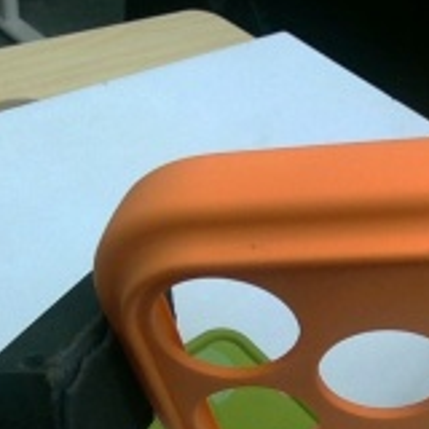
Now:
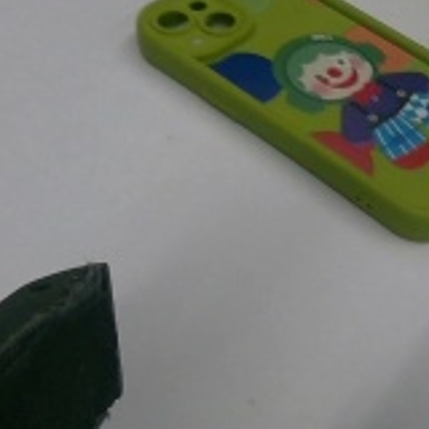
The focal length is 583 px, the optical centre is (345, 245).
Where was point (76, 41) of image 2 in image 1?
hidden
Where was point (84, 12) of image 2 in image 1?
hidden
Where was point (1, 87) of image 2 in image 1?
out of view
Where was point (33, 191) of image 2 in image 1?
out of view
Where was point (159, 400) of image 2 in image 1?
out of view
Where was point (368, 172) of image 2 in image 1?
out of view
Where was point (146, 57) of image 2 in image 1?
out of view
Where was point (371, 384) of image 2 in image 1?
out of view
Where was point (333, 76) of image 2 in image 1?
out of view
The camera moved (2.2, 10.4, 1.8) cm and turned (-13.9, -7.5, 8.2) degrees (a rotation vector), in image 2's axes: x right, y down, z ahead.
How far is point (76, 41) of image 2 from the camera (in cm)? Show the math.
Match in image 1: hidden, so can't triangulate
Depth ≈ 23.1 cm
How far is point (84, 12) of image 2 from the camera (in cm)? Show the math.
Match in image 1: hidden, so can't triangulate
Depth ≈ 24.2 cm
